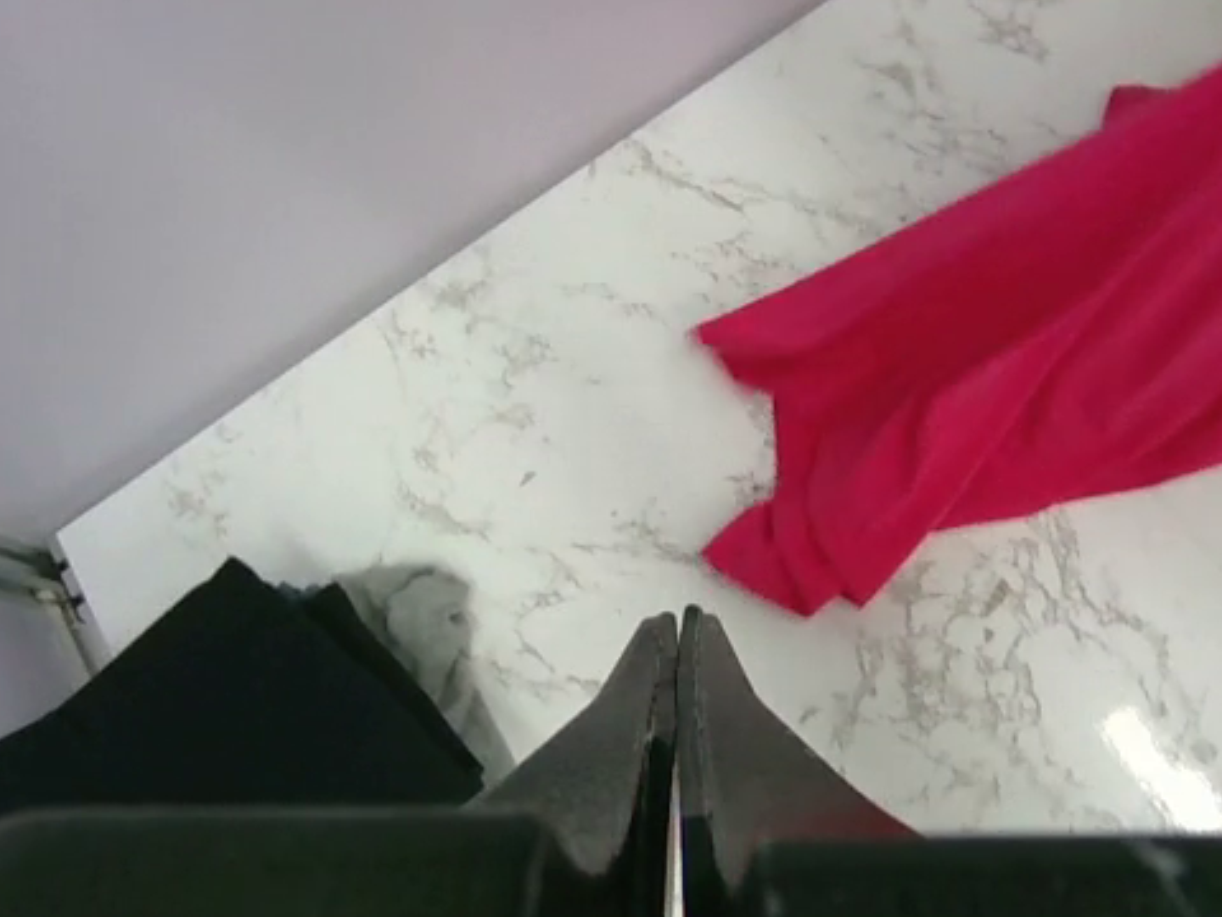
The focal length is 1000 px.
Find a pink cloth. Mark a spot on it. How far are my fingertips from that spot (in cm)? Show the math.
Where the fingertips would meet: at (675, 636), depth ≈ 14.9 cm
Pink cloth: at (1126, 314), depth ≈ 58.0 cm
Ahead = object depth − fingertip depth = 58.0 − 14.9 = 43.1 cm
Right of the fingertips ≈ 25.8 cm
Down from the fingertips ≈ -13.3 cm
Total distance = √(ahead² + right² + down²) = √(43.1² + 25.8² + (-13.3)²) = 52.0 cm
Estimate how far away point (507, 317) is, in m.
0.673
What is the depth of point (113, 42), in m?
0.450
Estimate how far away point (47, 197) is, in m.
0.490
